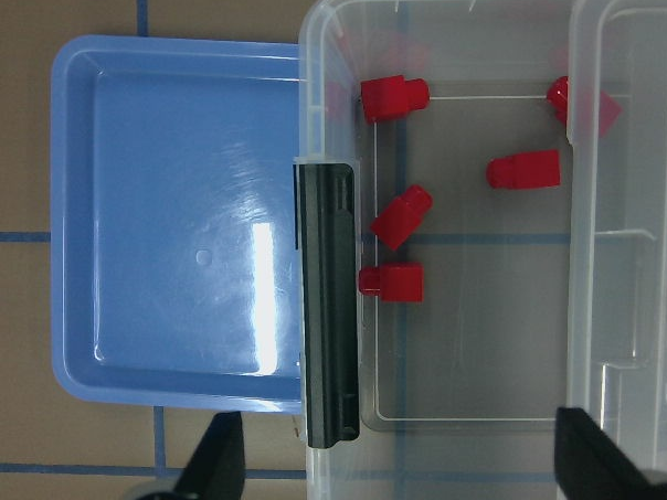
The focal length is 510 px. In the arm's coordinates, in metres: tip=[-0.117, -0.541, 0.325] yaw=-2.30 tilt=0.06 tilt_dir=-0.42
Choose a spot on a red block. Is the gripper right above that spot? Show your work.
Red block: at (395, 282)
Going straight down, the gripper lands at: (379, 283)
Offset right in the picture ≈ 0.014 m
Offset up in the picture ≈ 0.002 m
Picture right, in the arm's axes = (cos(yaw), sin(yaw)) = (cos(-2.30), sin(-2.30)) = (-0.666, -0.746)
Picture up, in the arm's axes = (-sin(yaw), cos(yaw)) = (0.746, -0.666)
Move = offset right × picture right + offset up × picture up = 0.014 × (-0.666, -0.746) + 0.002 × (0.746, -0.666) = (-0.008, -0.012) m
Target = tip + move = (-0.117, -0.541) + (-0.008, -0.012) = (-0.125, -0.553) m
Length of the move = √((-0.008)² + (-0.012)²) = 0.014 m
Lined up (within 0.02 m)? 0.014 < 0.02, so yes
